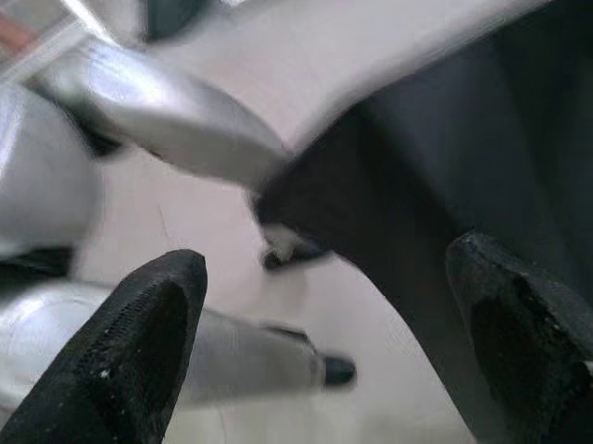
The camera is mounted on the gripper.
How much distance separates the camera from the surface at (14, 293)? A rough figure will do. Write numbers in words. nine inches
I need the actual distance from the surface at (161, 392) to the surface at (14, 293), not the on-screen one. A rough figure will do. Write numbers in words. nine inches
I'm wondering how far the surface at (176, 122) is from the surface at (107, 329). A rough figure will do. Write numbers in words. ten inches
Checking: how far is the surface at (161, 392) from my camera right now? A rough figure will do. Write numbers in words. three inches
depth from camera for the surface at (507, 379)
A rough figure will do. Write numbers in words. three inches
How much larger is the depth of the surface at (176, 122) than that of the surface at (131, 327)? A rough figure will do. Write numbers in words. nine inches
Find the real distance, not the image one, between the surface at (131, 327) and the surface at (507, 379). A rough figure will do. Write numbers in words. three inches
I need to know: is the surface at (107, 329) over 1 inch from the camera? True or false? true
